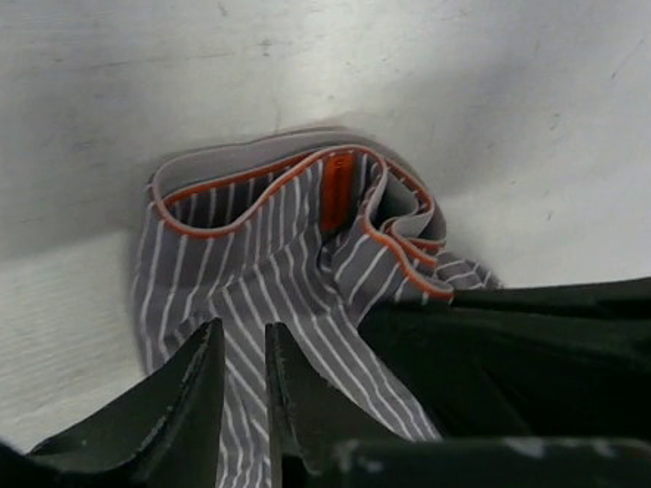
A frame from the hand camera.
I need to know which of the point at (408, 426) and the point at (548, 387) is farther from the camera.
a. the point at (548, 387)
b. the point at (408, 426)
b. the point at (408, 426)
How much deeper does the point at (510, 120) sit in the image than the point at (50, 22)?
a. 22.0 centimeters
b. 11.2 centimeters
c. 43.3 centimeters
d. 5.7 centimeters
b. 11.2 centimeters
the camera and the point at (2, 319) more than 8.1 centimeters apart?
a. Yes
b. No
a. Yes
